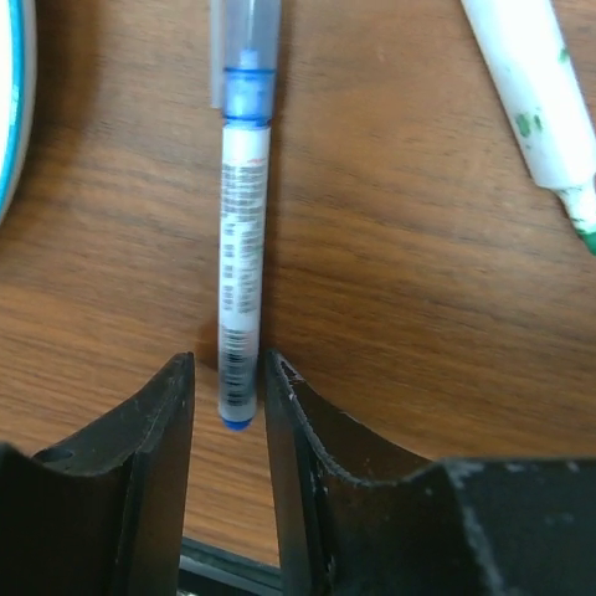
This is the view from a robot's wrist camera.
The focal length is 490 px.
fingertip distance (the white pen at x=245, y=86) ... 8 cm.
